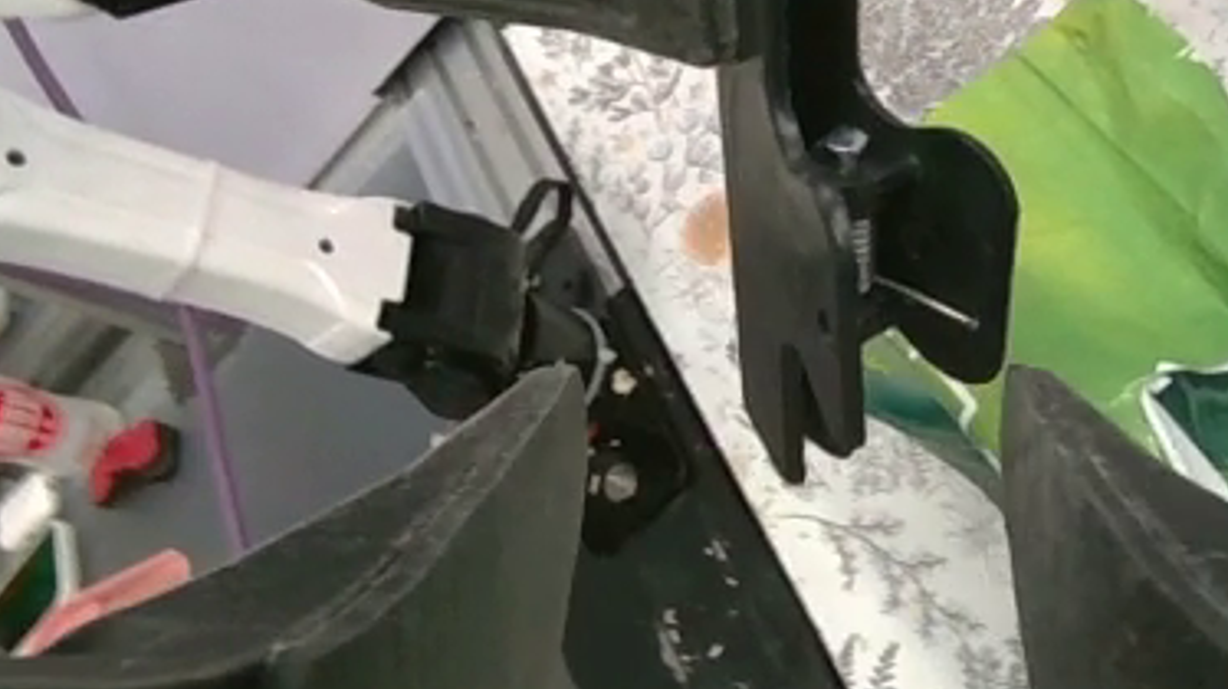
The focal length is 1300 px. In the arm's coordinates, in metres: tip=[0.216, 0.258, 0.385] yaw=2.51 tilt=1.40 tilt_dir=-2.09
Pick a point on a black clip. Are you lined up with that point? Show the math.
Black clip: pixel (875, 221)
Where the gripper would land, going straight down: (812, 403)
Offset right in the image ≈ 0.013 m
Offset up in the image ≈ 0.018 m
Image right, in the arm's axes = (cos(yaw), sin(yaw)) = (cos(2.51), sin(2.51)) = (-0.807, 0.590)
Image up, in the arm's axes = (-sin(yaw), cos(yaw)) = (-0.590, -0.807)
Move = offset right * image right + offset up * image up = 0.013 * (-0.807, 0.590) + 0.018 * (-0.590, -0.807) = (-0.021, -0.007) m
New position = tip + move = (0.216, 0.258) + (-0.021, -0.007) = (0.195, 0.251) m
Length of the move = sqrt((-0.021)^2 + (-0.007)^2) = 0.022 m
Lined up (within 0.02 m)? 0.022 >= 0.02, so no
